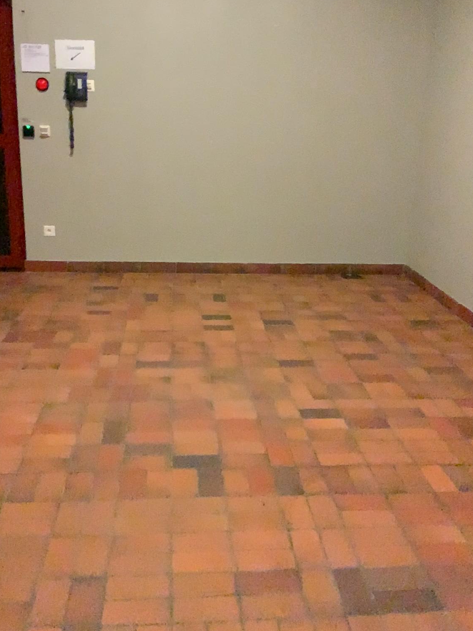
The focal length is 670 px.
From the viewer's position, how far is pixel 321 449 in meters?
2.93

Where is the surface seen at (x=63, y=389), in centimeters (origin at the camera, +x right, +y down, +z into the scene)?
(-87, 37, 338)

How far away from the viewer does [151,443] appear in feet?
9.62

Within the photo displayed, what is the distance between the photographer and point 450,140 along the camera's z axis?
4908 millimetres

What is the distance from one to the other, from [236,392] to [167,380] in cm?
39

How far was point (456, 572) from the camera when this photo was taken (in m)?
2.22

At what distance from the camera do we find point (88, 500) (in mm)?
2518

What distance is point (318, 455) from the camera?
2.88m

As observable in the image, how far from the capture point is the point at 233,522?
2.43 metres

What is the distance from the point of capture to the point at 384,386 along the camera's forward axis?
3562 millimetres

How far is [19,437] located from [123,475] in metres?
0.56

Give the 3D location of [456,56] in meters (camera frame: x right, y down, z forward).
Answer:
(1.61, -1.89, 4.80)

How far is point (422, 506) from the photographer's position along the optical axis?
2551 mm

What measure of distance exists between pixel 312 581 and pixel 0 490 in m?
1.20

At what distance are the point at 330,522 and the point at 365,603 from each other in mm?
399

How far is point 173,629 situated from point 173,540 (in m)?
0.39

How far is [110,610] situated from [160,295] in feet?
10.2

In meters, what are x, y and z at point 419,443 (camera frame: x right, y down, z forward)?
(0.80, 0.56, 3.00)
